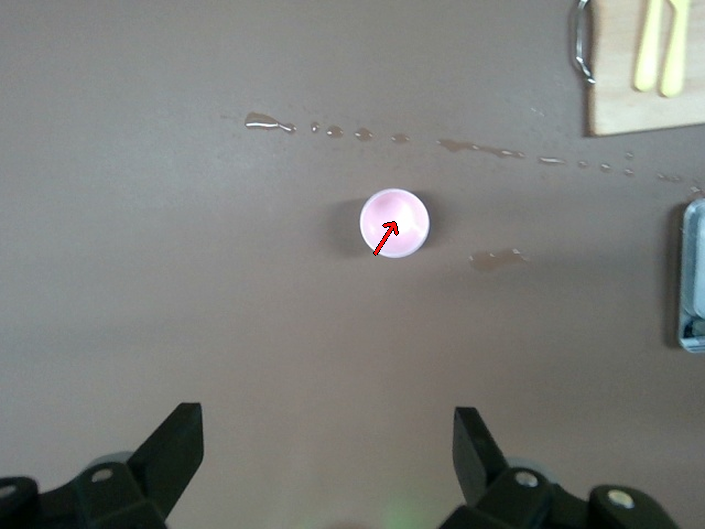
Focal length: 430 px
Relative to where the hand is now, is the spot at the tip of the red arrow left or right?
right
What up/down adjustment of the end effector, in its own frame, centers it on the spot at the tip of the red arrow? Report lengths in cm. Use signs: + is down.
-8.7
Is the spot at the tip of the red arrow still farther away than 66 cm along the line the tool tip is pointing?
No
